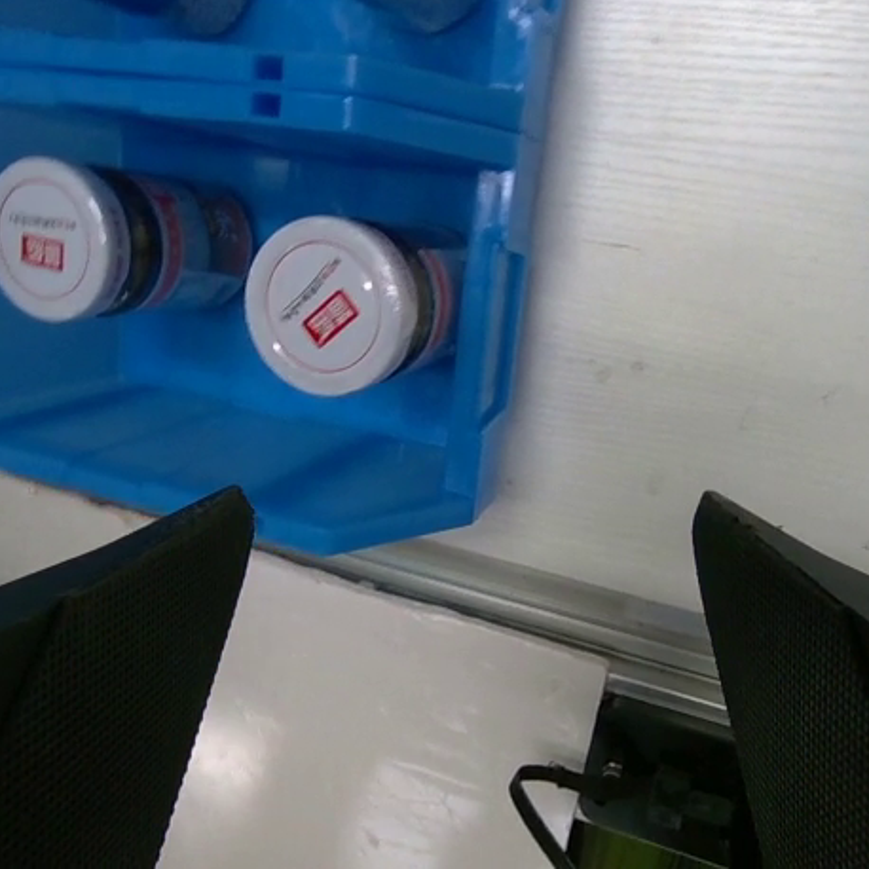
teleop check: sideways distance from claw to the jars at pixel (54, 240)? Use a full sentence.
For the fingers to line up with the jars at pixel (54, 240), the hand should shift 0.165 m left.
What's the along-axis gap between the gripper tips and the jars at pixel (54, 240)? Use a full sentence.
Projected onto the approach axis, the distance from the fingertips to the jars at pixel (54, 240) comes to 0.148 m.
